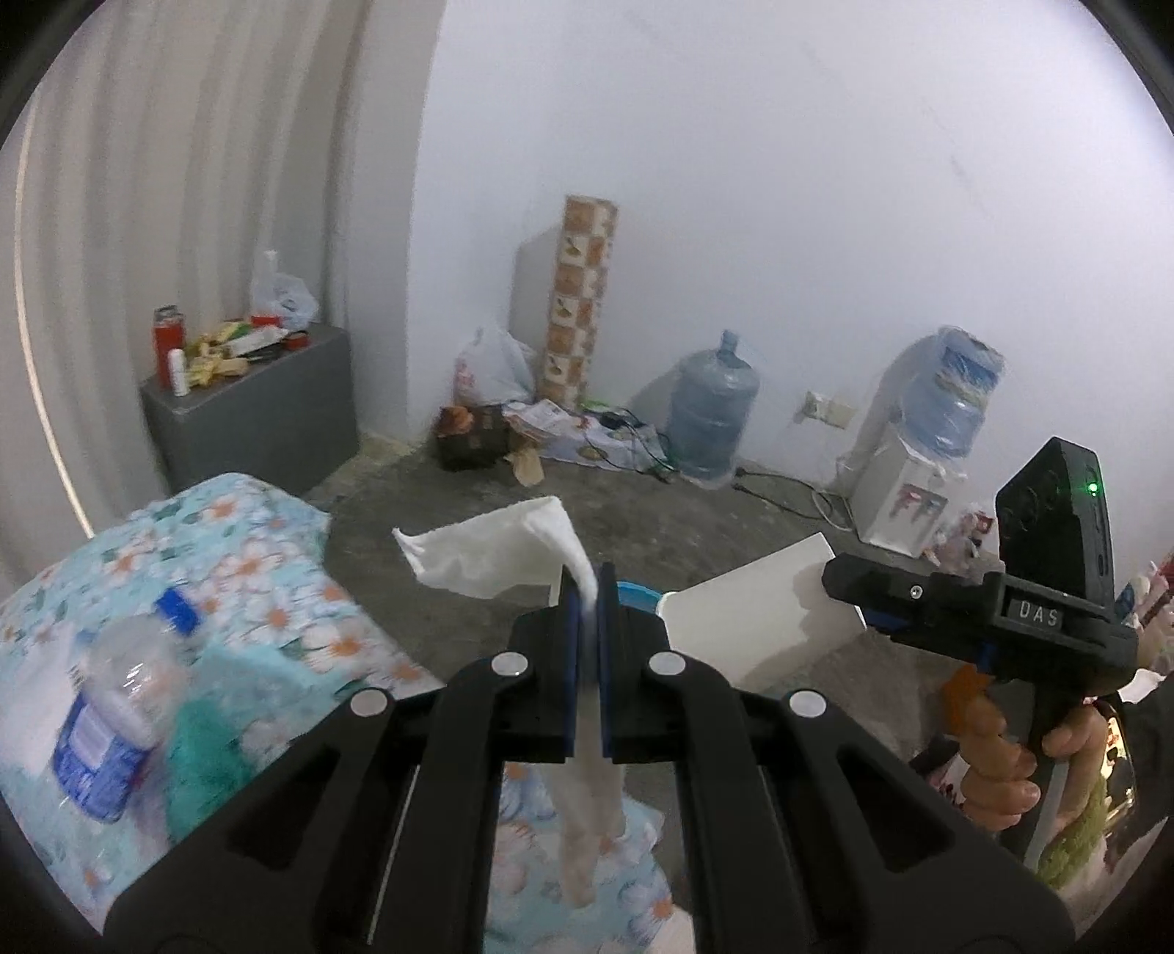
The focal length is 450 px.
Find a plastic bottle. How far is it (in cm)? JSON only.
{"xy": [715, 392], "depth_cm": 131.1}
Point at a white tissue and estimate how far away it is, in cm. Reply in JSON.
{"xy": [483, 568], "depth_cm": 13.5}
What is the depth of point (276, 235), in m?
0.958
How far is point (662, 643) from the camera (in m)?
0.087
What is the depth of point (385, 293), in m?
1.132
